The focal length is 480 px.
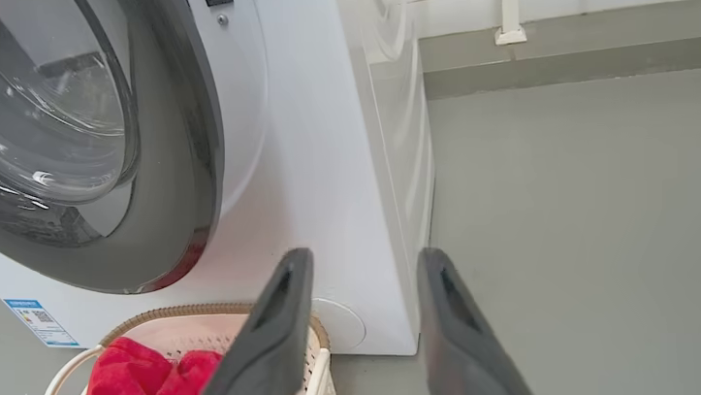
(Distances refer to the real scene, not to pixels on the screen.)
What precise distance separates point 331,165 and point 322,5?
0.151 meters

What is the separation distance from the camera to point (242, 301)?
23.84 inches

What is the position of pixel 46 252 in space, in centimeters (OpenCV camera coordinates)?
(-35.5, 6.5, 54.4)

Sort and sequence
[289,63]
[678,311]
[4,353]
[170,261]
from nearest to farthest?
[289,63] → [170,261] → [678,311] → [4,353]

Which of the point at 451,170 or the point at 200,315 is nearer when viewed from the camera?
the point at 200,315

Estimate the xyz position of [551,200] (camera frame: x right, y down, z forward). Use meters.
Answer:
(0.347, 0.005, 0.815)

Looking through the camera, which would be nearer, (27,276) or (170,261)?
(170,261)

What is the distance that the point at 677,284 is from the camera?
2.028ft

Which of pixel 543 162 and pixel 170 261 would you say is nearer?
pixel 170 261

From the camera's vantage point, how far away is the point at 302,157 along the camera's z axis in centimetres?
45.8

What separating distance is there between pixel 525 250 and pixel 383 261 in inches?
12.33

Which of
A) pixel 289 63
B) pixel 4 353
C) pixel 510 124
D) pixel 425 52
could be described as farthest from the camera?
pixel 425 52

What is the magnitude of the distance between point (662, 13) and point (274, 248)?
116.9 centimetres

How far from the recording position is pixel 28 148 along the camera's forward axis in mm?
543

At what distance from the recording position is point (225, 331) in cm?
59.4

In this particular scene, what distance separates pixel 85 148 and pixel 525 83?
38.79 inches

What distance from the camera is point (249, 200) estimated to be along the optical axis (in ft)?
1.645

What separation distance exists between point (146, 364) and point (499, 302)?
459 mm

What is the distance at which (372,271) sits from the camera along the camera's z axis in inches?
21.15

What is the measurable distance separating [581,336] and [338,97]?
17.18 inches

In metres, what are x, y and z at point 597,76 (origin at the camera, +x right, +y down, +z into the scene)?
(0.591, -0.290, 1.114)

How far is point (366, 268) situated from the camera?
0.535 metres

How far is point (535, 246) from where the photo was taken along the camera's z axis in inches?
28.94
